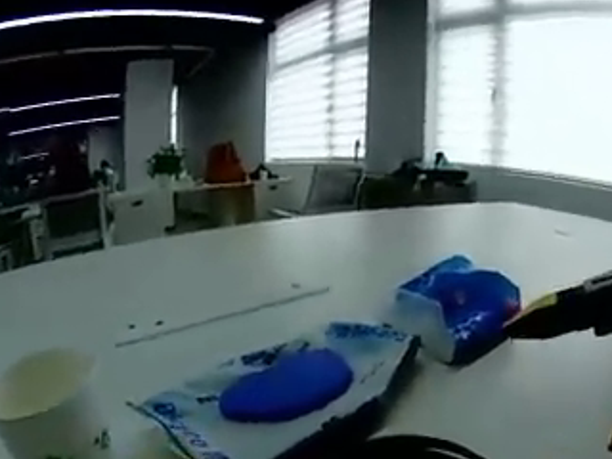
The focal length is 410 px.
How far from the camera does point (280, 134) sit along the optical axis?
15.272 feet

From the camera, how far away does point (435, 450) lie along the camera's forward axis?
19.9cm

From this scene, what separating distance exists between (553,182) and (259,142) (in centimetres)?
350.0

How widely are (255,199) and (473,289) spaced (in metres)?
3.092

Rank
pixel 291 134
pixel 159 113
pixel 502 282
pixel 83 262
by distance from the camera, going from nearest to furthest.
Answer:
pixel 502 282, pixel 83 262, pixel 291 134, pixel 159 113

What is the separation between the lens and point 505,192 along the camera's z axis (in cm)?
232.3

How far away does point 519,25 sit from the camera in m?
2.154

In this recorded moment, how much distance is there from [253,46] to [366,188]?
10.122 ft

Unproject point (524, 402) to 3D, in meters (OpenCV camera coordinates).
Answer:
(0.165, 0.130, 0.255)

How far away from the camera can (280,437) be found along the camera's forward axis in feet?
0.723

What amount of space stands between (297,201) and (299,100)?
4.513 feet

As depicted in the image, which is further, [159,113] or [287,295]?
[159,113]

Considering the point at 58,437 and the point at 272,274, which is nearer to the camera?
the point at 58,437

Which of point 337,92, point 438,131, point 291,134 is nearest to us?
point 438,131

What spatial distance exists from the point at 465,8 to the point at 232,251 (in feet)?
8.825

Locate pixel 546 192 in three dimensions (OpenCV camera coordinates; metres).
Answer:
(1.382, -0.267, 2.077)

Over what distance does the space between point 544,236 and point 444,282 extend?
75.3 cm

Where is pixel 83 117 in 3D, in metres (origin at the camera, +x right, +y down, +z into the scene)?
(-3.121, -1.637, 4.853)

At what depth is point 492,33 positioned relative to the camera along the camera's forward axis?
234.3 cm

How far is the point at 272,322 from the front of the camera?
44.8 centimetres

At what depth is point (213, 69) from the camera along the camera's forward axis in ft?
18.689

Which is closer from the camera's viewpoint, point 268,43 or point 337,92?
point 337,92

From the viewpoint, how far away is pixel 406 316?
36.1 cm
